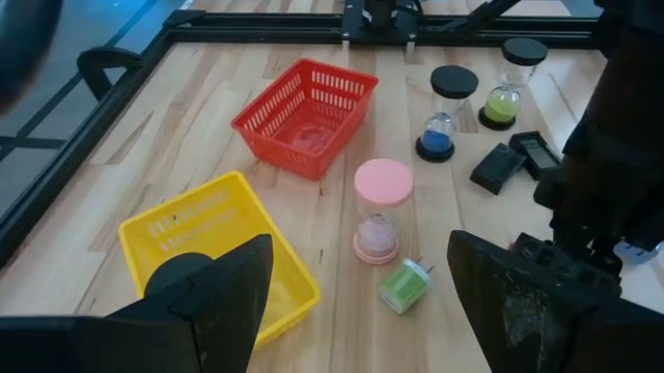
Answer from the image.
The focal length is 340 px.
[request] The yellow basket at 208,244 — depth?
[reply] 33.3 centimeters
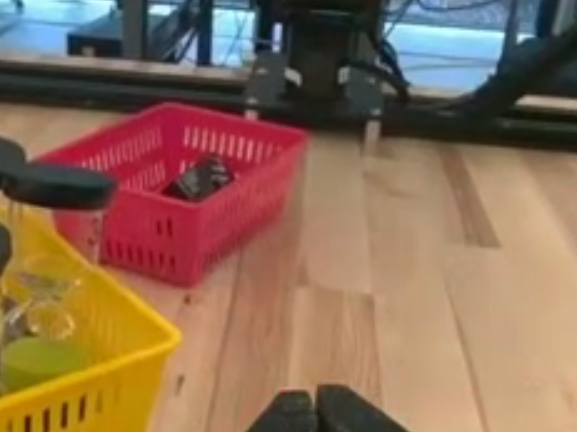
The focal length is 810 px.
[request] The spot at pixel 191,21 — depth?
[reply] 293.9 centimeters
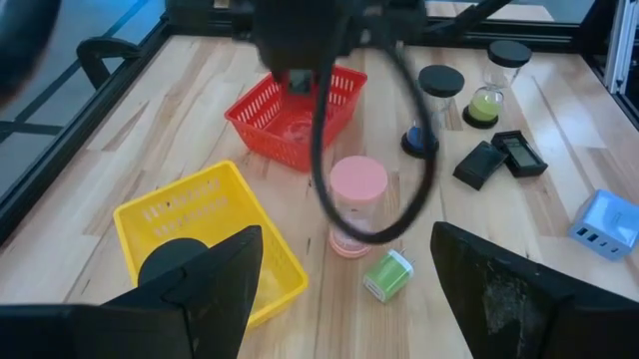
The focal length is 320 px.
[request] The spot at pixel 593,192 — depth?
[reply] 36.0 centimeters
